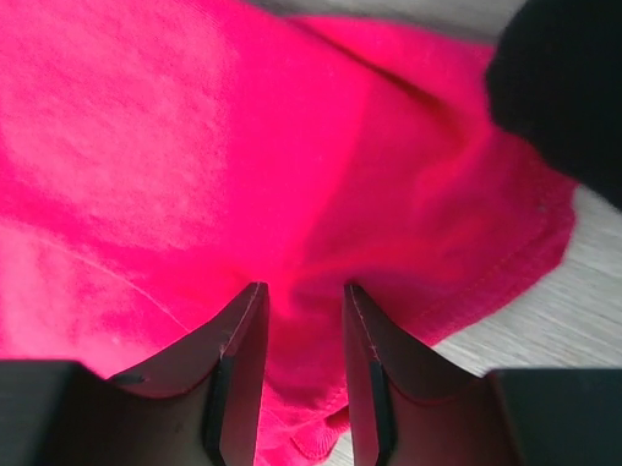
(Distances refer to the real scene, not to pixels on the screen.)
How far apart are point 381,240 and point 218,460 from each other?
8.2 cm

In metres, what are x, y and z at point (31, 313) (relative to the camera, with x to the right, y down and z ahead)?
(-0.114, 0.033, 0.193)

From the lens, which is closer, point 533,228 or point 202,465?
point 202,465

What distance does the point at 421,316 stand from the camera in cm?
14.5

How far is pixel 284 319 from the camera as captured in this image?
15.8 cm

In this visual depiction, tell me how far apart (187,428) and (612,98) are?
111 millimetres

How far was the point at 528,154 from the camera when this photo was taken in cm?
12.2

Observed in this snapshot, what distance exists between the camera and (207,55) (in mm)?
136

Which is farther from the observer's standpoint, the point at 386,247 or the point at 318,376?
the point at 318,376

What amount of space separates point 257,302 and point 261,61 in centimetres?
6.6

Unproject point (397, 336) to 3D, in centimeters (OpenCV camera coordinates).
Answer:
(1.8, 2.1, 9.8)

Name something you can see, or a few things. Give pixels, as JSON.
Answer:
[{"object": "black t-shirt", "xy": [616, 80]}]

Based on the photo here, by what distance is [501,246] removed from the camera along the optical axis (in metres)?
0.132

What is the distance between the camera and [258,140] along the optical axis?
0.140 metres

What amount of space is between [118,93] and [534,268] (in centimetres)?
13.5

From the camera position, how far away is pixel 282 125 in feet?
0.449

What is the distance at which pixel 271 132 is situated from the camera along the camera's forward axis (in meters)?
0.138

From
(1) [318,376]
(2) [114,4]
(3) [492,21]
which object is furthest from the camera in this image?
(1) [318,376]
